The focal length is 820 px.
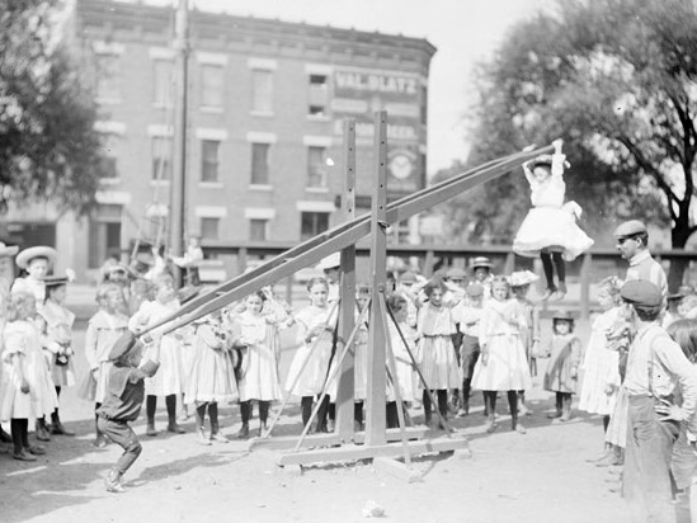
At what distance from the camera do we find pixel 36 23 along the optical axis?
16.7 m

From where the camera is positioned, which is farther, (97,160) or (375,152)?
(97,160)

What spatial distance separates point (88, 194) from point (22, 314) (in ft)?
42.7

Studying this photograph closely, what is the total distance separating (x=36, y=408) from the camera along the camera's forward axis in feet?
21.8

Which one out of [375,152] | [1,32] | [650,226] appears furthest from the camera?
[650,226]

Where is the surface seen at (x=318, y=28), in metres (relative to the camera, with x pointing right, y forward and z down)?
(-1.08, 28.84, -8.23)

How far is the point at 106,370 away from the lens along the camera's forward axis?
7026 millimetres

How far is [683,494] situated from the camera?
559 cm

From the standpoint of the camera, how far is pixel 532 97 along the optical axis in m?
18.7

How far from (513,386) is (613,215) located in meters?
14.3

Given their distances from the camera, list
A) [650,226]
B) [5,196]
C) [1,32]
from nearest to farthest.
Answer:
1. [1,32]
2. [5,196]
3. [650,226]

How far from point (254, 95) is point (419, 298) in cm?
2152

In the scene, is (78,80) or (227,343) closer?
(227,343)

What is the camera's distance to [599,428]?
26.2ft

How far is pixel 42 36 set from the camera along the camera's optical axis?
16.8 m

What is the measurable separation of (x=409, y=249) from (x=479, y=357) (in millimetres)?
8462

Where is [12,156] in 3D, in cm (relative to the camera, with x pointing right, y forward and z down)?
(-703, 1711, -219)

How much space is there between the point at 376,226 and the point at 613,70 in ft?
41.6

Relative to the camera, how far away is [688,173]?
16.9 meters

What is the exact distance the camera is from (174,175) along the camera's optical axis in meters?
15.3

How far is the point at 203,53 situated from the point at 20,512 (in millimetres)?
24422

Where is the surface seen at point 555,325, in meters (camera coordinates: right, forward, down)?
(2.26, 8.89, 0.70)
